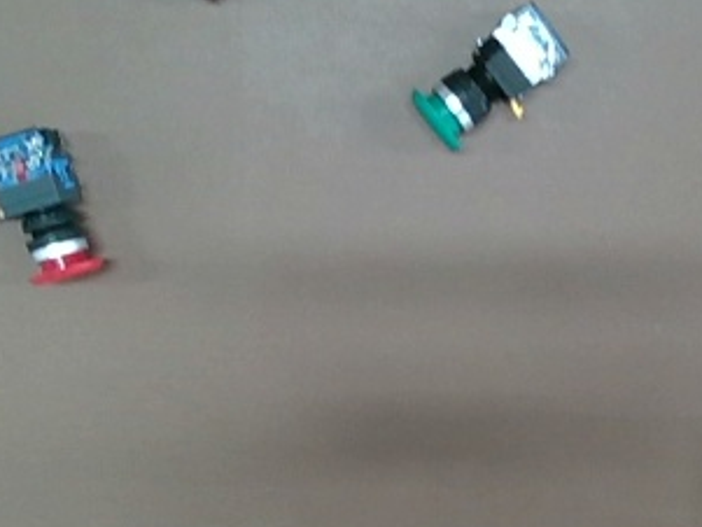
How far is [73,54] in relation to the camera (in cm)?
50.6

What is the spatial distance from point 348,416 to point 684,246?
21.5 cm

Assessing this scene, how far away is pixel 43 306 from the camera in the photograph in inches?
20.98

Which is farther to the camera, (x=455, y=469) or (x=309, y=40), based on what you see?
(x=455, y=469)

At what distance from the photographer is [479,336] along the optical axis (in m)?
0.509

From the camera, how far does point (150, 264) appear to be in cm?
52.2

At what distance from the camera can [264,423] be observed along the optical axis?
53.1 cm

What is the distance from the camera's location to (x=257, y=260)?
51.5cm

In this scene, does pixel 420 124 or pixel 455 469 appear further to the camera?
pixel 455 469

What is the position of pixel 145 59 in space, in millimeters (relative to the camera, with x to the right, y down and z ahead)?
(-107, -107, 502)

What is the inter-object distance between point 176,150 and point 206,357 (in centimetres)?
11.7

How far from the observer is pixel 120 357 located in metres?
0.533

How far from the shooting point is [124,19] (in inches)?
19.68

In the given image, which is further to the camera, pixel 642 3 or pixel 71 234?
pixel 71 234

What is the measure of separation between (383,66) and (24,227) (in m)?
0.207

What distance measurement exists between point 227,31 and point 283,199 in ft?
0.301

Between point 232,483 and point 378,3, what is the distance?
0.286 metres

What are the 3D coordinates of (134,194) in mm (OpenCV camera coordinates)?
(-117, -37, 516)

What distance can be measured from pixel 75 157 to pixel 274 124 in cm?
11.0

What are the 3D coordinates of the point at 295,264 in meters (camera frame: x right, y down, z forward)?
(-0.030, 0.001, 0.513)

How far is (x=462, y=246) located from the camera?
1.646 ft
